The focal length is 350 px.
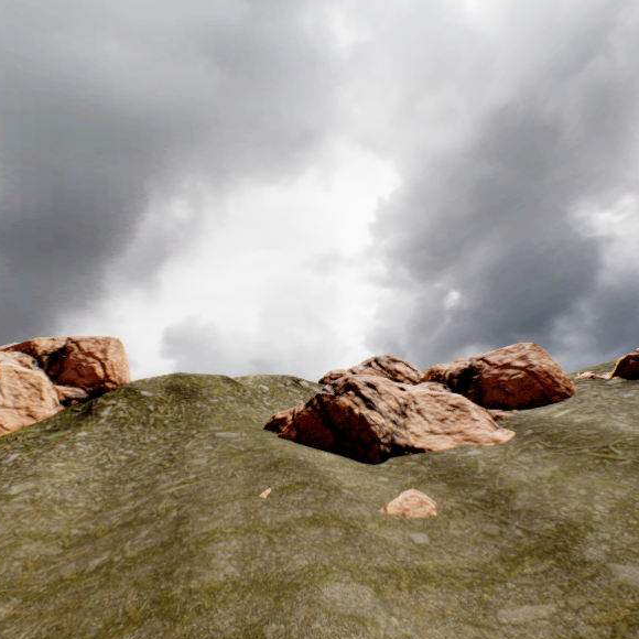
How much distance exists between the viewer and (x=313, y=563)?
40.9 ft

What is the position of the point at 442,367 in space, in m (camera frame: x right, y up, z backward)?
(11.52, -4.61, -33.06)

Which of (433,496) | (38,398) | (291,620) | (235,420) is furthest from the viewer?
(38,398)

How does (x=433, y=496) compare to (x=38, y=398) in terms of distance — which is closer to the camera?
(x=433, y=496)

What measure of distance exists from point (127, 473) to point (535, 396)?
99.5 feet

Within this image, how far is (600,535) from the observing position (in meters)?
12.4

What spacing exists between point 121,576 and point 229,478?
7.66 meters

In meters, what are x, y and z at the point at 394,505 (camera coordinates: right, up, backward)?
(3.54, -8.76, -16.75)

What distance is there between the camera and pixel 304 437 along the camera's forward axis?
27.0m

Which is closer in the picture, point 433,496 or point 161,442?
point 433,496

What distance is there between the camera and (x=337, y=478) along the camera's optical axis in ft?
64.6

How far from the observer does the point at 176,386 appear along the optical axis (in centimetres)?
4177

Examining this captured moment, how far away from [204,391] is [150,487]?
19.8m

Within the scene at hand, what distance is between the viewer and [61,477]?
23587mm

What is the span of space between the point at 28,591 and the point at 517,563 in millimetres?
18036

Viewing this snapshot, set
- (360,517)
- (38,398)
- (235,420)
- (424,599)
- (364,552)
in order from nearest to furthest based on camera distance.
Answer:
(424,599), (364,552), (360,517), (235,420), (38,398)

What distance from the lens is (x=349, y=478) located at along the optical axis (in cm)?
1985

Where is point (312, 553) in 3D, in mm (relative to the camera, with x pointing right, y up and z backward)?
(-255, -8547, -13048)

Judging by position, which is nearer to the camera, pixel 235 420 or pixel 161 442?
pixel 161 442

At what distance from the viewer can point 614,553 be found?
37.9ft

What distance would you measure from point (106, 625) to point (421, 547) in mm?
10851

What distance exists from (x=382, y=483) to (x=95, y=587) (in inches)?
526

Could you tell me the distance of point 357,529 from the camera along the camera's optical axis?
14707 mm
